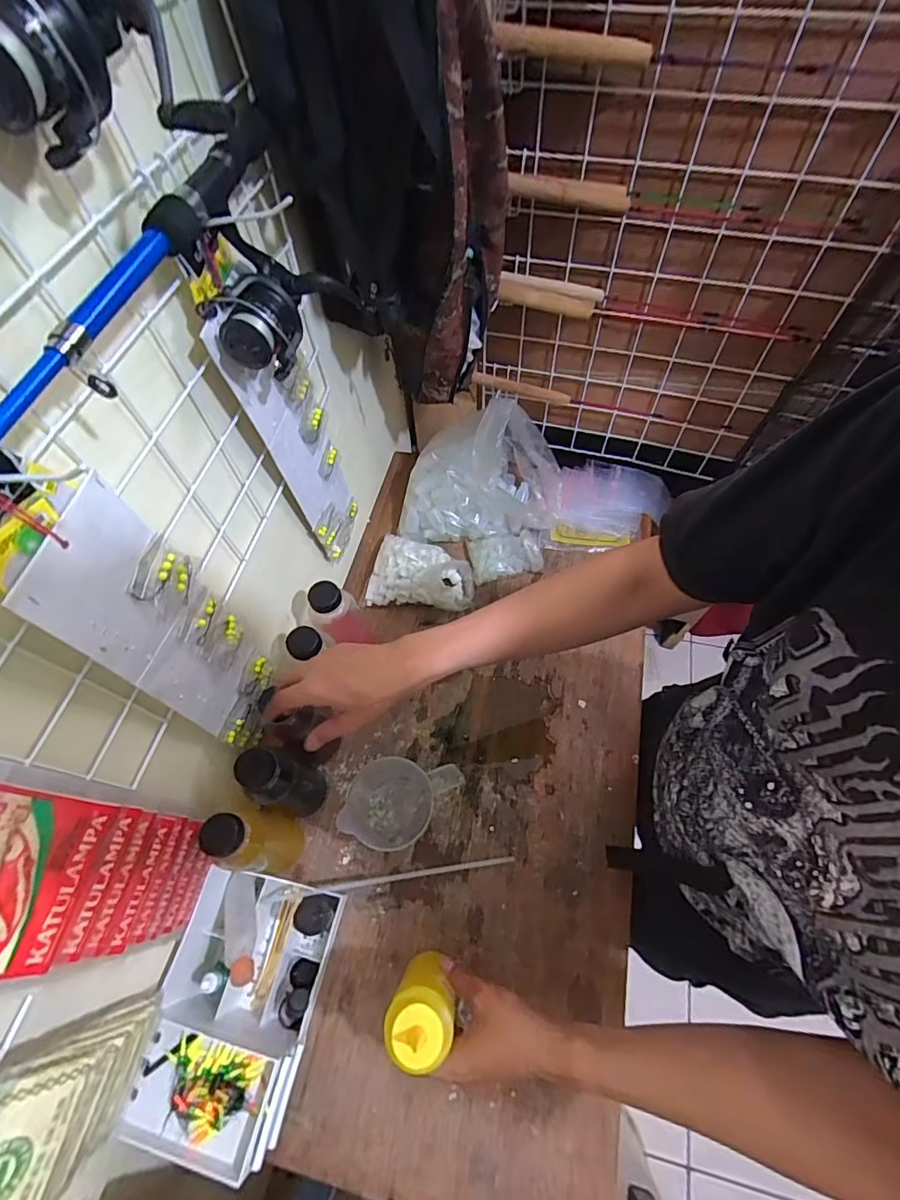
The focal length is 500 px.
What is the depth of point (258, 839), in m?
0.552
